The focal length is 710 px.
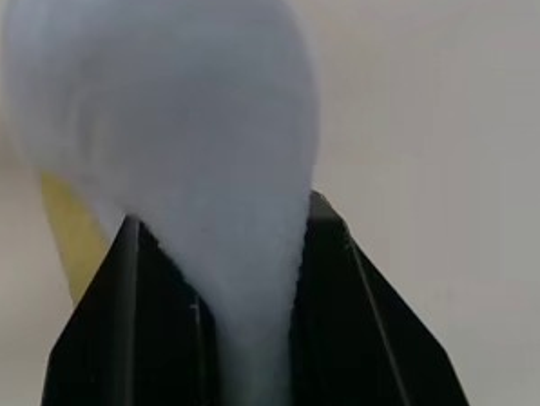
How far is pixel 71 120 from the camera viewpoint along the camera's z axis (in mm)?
90

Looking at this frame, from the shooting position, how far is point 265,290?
69 mm

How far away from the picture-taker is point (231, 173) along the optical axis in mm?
73

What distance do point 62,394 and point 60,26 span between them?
5.1 cm

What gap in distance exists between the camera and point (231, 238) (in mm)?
70

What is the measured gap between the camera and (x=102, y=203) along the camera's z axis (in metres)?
0.09

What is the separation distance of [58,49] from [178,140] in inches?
1.09

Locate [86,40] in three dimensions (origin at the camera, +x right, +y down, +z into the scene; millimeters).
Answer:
(-23, -20, 86)

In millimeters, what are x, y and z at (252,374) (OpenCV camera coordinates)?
(-2, 15, 66)

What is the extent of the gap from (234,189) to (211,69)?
1.7 centimetres

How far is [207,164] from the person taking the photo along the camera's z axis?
7.3 centimetres

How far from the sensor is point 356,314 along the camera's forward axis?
0.225ft

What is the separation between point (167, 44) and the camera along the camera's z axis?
0.267ft

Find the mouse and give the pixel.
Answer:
[158, 66]
